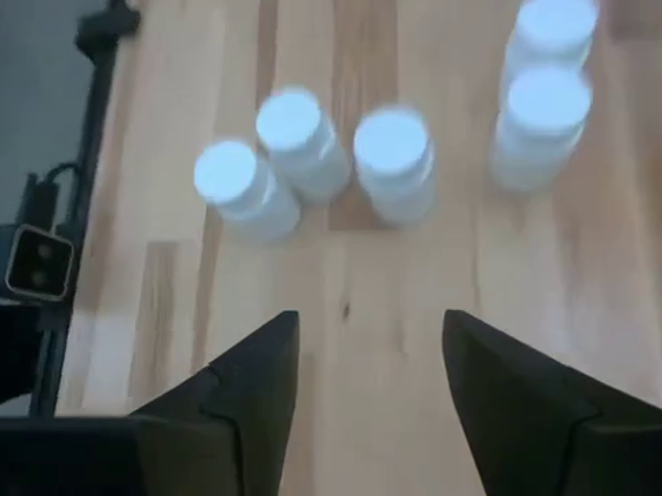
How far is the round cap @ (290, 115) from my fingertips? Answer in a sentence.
The round cap @ (290, 115) lies roughly 6 inches from the fingertips.
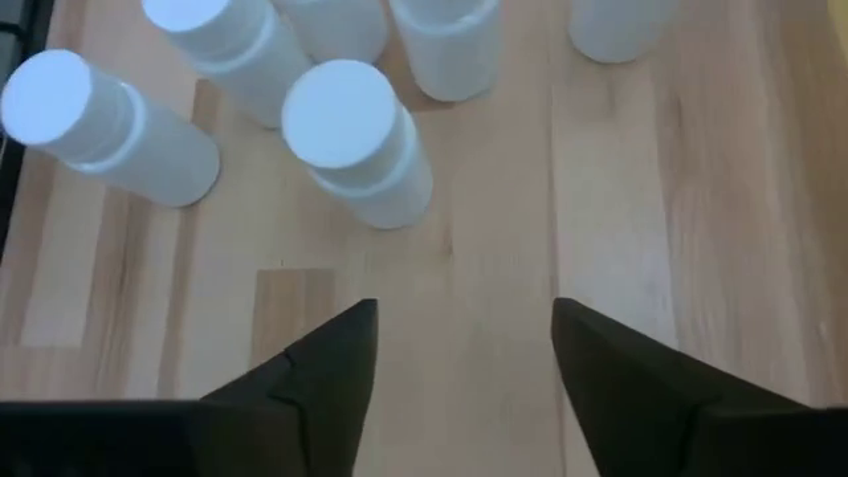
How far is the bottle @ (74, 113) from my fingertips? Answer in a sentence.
The bottle @ (74, 113) lies roughly 6 inches from the fingertips.
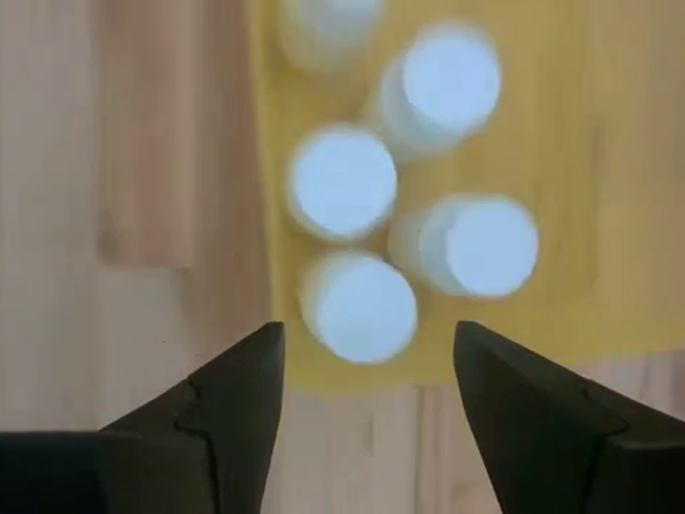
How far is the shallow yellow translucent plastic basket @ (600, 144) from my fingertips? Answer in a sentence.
The shallow yellow translucent plastic basket lies roughly 8 inches from the fingertips.
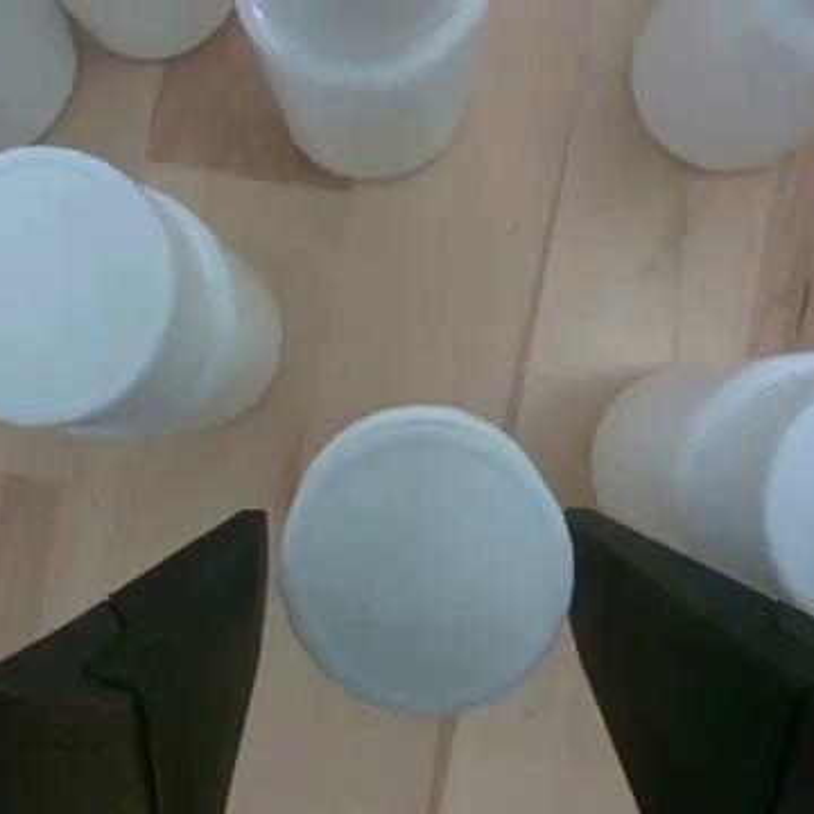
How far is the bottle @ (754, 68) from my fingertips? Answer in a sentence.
The bottle @ (754, 68) lies roughly 4 inches from the fingertips.
